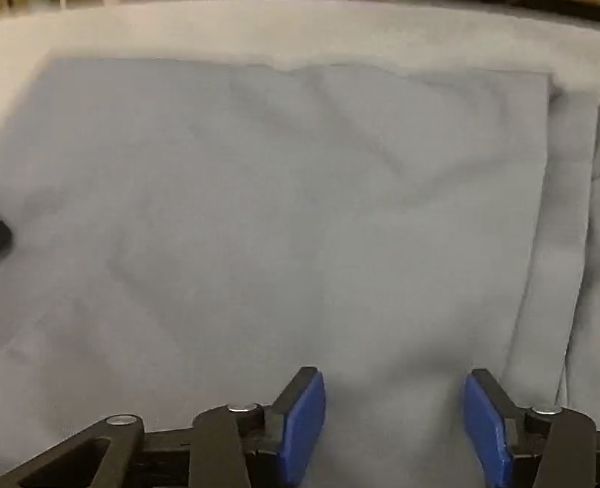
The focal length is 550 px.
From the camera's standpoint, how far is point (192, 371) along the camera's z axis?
0.532 ft

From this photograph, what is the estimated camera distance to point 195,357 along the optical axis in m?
0.17

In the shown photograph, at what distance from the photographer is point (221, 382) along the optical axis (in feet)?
0.52

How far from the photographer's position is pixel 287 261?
182mm

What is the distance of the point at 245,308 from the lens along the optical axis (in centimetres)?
17.4

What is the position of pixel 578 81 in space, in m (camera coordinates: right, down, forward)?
(0.185, -0.115, 0.333)

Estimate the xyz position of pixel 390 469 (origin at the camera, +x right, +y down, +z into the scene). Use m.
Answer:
(0.022, 0.058, 0.134)

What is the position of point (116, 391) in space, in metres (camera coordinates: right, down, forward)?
(-0.058, 0.044, 0.161)

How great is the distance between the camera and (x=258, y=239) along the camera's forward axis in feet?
0.62

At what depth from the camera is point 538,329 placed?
0.15m

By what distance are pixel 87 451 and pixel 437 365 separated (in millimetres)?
98

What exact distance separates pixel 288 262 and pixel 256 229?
1.9cm

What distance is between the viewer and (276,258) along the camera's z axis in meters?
0.18

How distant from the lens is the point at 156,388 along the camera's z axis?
160 mm
